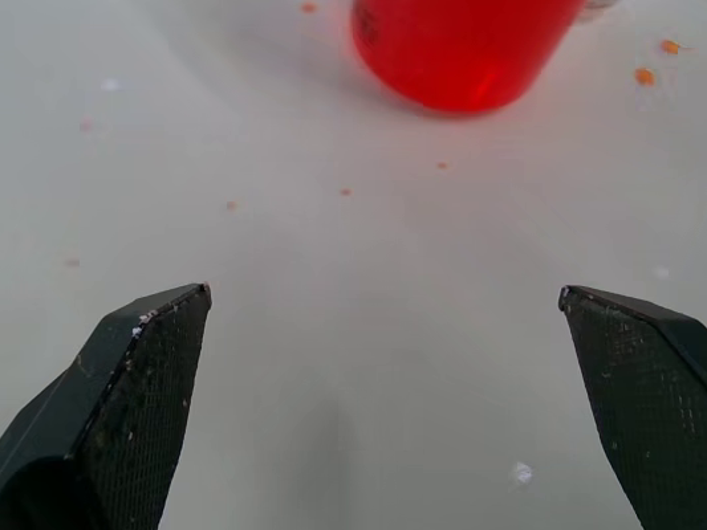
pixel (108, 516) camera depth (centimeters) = 6.0
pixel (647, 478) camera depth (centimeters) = 7.5
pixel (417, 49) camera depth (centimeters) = 18.3
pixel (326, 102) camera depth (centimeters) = 19.7
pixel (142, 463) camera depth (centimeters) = 6.8
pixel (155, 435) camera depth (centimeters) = 7.3
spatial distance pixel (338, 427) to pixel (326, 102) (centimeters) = 12.3
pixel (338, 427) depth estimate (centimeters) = 12.8
